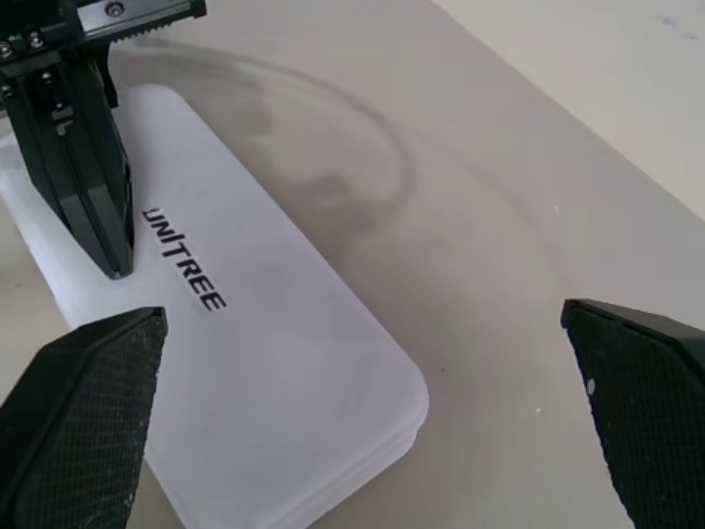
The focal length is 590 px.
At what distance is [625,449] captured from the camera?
0.277 ft

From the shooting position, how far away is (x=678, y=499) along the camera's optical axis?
7.2 centimetres

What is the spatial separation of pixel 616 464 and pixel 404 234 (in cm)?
16.6

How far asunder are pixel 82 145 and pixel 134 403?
137mm

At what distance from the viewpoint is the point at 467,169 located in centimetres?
27.3

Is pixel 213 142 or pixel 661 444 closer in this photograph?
pixel 661 444

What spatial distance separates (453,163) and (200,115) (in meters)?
0.120

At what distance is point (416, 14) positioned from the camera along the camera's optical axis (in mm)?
346

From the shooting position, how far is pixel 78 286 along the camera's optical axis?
192mm

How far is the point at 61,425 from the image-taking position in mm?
62

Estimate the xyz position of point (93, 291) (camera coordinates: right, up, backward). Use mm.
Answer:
(-87, -9, -192)

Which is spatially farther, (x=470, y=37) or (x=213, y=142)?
(x=470, y=37)

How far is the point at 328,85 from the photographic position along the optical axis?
0.294 m

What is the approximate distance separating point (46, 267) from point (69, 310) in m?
0.021

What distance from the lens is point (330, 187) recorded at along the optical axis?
0.846 ft

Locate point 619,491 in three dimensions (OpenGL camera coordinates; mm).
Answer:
(39, -33, -86)

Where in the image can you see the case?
(285, 398)

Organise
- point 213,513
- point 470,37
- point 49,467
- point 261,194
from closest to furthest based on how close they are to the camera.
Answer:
point 49,467 → point 213,513 → point 261,194 → point 470,37
